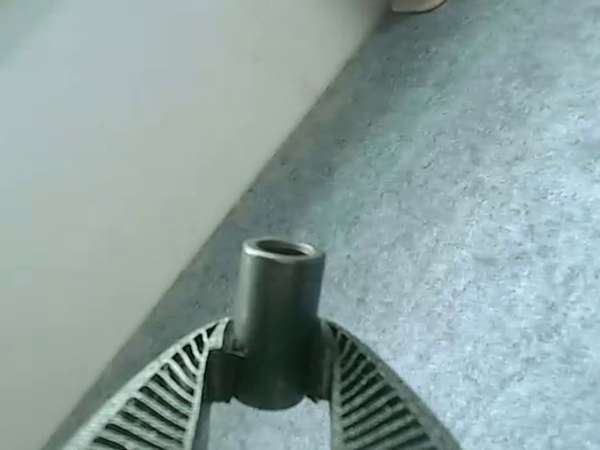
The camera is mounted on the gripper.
> Which is nearer to us in this shot, pixel (581, 44) or the sleeve seen at (278, 295)?
the sleeve seen at (278, 295)
> How far into the scene is pixel (70, 297), counting from the camera (millimeters)?
427 mm
> How far does pixel (547, 304) lie from the point of view of this shot (millimeters)?
223 mm
> Compute the depth of pixel (279, 110) in camera coordinates. Use millimeters.
460 mm
> If I'm looking through this camera, how far away is pixel (584, 121) (millimeters)?
263 mm
> Estimate depth: pixel (456, 263). Use millimeters.
267 mm
